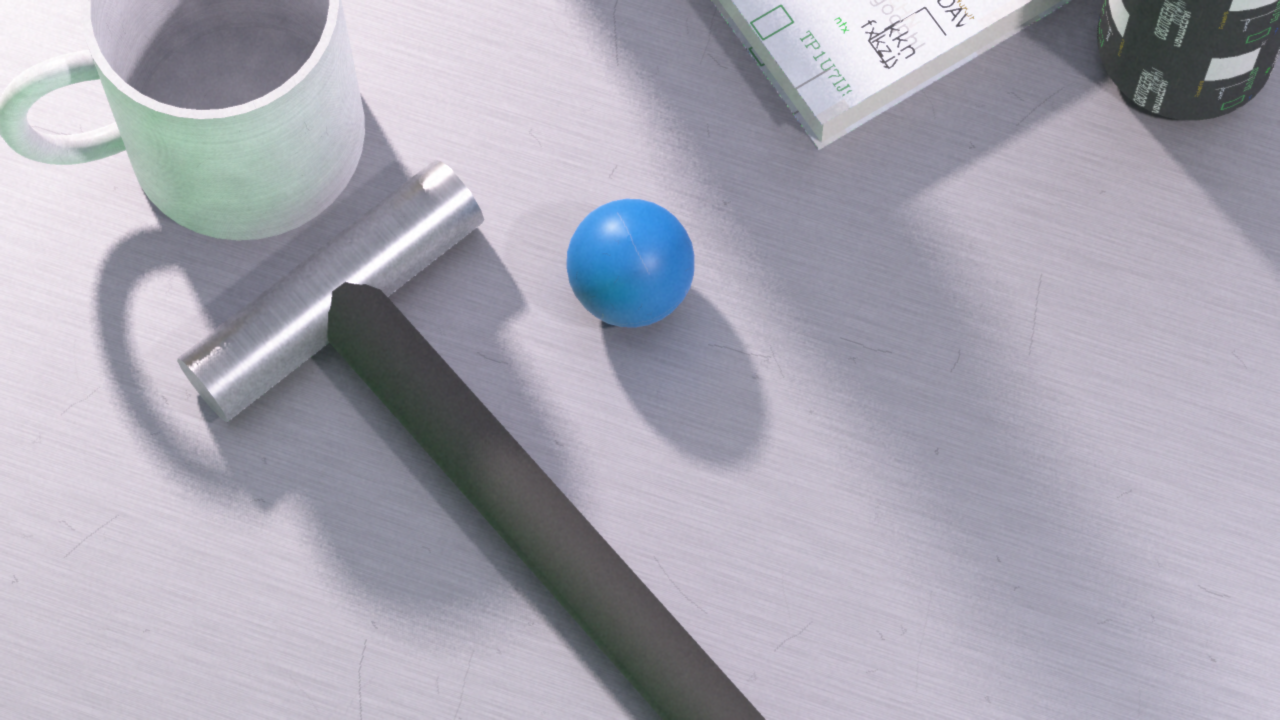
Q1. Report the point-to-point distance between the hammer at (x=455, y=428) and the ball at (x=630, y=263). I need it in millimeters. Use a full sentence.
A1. The real-world distance between the hammer at (x=455, y=428) and the ball at (x=630, y=263) is approximately 78 millimeters.

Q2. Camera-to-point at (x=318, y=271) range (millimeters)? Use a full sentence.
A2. By my estimate, the point at (x=318, y=271) is 1093 millimeters from the camera.

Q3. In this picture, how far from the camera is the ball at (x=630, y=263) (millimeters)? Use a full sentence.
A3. In camera coordinates, the ball at (x=630, y=263) has a depth of 1077 millimeters.

